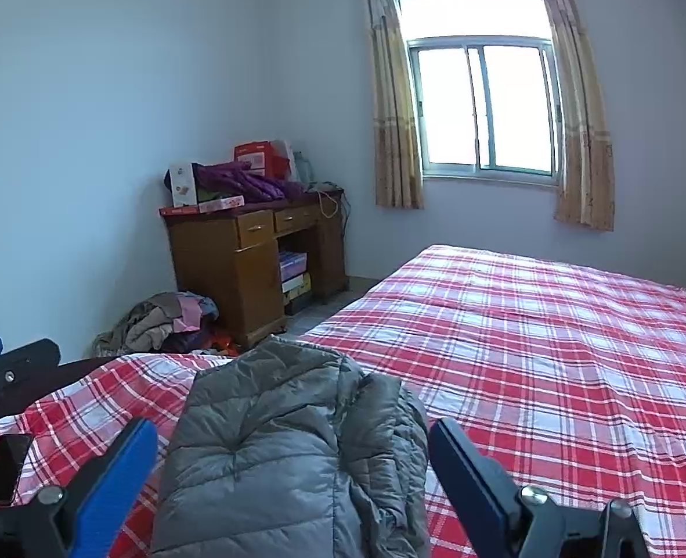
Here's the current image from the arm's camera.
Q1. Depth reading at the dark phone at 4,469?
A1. About 0.9 feet.

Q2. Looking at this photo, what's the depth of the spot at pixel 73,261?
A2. About 4.5 feet.

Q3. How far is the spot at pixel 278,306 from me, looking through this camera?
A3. About 6.4 feet.

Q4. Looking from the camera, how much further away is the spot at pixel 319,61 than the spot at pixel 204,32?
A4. About 1.6 feet.

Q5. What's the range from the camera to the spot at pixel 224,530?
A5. About 0.7 feet.

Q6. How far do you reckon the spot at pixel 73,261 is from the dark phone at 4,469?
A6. About 4.7 feet.

